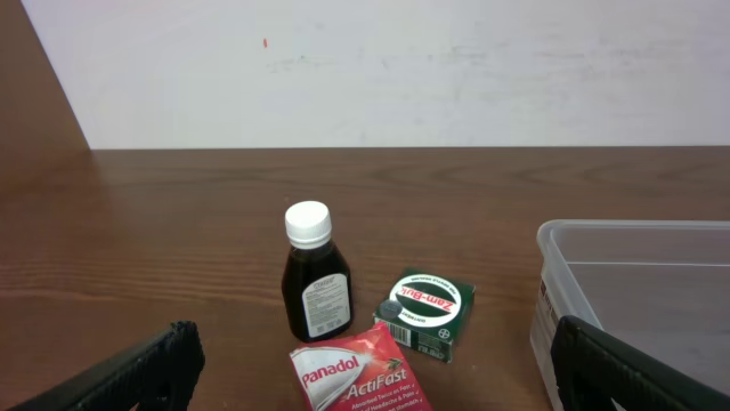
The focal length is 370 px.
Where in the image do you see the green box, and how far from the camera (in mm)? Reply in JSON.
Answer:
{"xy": [424, 311], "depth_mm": 282}

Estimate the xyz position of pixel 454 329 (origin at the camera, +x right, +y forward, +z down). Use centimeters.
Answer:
(6.2, 27.0, 8.9)

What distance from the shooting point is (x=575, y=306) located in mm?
189

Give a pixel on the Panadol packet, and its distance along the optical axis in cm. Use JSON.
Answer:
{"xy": [359, 377], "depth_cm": 22.6}

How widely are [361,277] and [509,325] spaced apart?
0.447 ft

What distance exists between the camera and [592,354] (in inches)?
3.11

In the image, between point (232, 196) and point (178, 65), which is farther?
point (178, 65)

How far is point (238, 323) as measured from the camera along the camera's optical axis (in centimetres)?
31.1

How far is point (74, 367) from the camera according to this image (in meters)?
0.279

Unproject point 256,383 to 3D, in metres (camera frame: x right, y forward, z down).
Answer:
(-0.081, 0.263, 0.126)

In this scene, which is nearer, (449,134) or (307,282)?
(307,282)

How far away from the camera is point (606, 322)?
0.950ft

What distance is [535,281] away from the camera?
0.342 metres

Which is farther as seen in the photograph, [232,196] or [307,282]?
[232,196]

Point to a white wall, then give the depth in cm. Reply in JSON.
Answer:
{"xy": [398, 69], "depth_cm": 54.6}

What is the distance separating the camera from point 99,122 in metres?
0.630

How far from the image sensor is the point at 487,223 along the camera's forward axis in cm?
42.2

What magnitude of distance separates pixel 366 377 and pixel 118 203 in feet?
1.447

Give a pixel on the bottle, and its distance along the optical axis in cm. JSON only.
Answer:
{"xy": [313, 277], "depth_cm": 25.6}

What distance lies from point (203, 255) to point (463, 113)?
41.9 cm

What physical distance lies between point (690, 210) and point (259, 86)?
0.598 m
